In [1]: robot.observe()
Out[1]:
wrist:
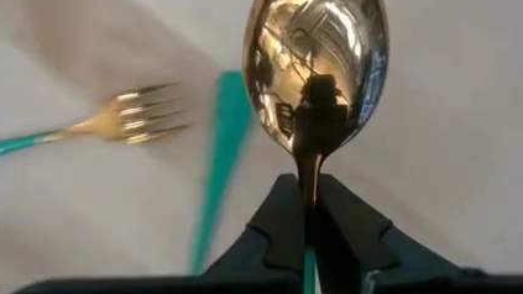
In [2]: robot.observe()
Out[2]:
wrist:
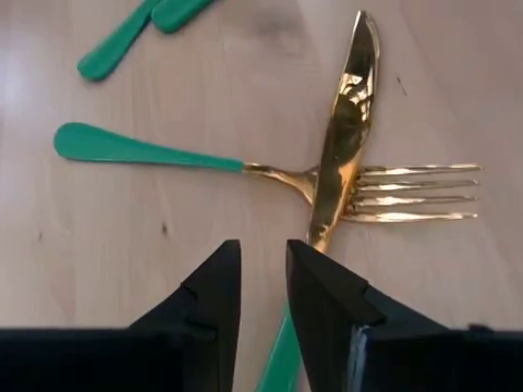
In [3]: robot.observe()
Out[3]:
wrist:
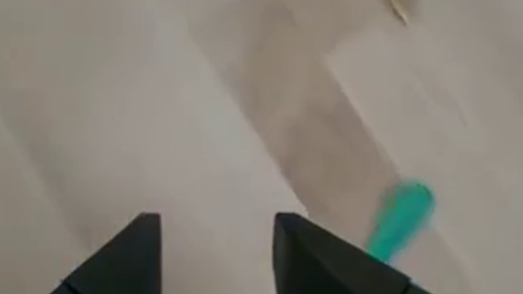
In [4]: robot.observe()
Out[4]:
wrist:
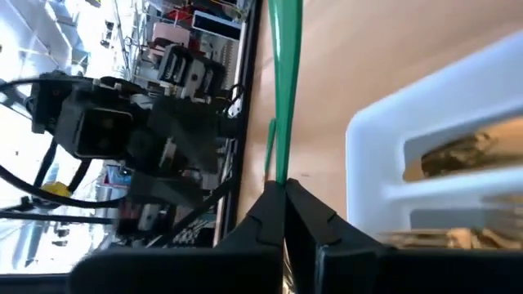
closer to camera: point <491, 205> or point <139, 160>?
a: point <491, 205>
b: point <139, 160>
a: point <491, 205>
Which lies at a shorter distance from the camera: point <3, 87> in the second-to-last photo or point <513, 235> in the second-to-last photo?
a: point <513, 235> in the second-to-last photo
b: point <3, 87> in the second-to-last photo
b: point <3, 87> in the second-to-last photo
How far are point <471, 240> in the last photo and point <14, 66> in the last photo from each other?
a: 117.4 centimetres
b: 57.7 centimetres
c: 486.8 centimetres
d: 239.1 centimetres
c: 486.8 centimetres
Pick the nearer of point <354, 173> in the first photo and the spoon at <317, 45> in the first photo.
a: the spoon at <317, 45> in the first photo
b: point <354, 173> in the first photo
a: the spoon at <317, 45> in the first photo
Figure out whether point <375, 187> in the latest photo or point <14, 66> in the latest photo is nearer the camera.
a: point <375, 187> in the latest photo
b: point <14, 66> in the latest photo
a: point <375, 187> in the latest photo
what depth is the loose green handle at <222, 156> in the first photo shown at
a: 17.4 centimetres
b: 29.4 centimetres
a: 17.4 centimetres
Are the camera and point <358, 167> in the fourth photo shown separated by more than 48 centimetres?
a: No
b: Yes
a: No
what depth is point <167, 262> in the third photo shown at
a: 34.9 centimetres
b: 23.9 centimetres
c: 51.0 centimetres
b: 23.9 centimetres
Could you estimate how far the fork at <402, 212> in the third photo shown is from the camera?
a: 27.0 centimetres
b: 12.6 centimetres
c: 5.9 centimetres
a: 27.0 centimetres
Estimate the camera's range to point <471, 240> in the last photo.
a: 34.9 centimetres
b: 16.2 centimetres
b: 16.2 centimetres
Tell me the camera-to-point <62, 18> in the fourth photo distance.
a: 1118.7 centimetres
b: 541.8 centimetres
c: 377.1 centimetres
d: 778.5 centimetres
c: 377.1 centimetres
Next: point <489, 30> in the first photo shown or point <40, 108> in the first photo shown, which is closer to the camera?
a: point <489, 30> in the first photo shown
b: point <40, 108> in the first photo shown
a: point <489, 30> in the first photo shown
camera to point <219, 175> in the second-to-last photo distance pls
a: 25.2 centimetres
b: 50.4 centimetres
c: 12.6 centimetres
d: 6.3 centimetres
a: 25.2 centimetres
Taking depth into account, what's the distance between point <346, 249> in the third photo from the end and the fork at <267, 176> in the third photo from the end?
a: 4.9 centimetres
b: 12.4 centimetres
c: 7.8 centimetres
a: 4.9 centimetres
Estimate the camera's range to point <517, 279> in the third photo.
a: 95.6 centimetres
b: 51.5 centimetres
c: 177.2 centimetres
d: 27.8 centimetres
d: 27.8 centimetres
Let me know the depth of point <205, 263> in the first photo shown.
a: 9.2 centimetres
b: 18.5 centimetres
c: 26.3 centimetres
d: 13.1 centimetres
b: 18.5 centimetres
